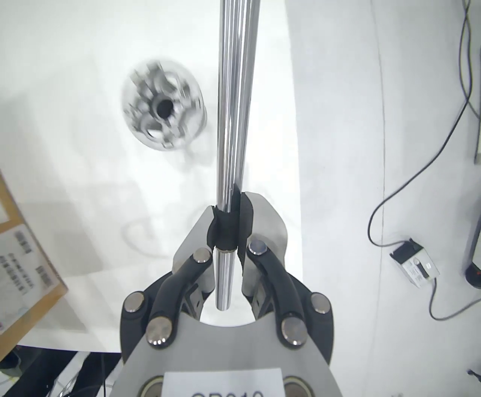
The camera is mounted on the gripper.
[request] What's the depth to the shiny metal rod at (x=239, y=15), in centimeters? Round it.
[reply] 7
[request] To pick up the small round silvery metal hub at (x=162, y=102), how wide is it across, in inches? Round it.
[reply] 2
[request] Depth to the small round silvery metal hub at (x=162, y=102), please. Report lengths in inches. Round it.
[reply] 5
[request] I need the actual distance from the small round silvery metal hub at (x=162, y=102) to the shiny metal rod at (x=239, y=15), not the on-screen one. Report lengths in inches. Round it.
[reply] 3
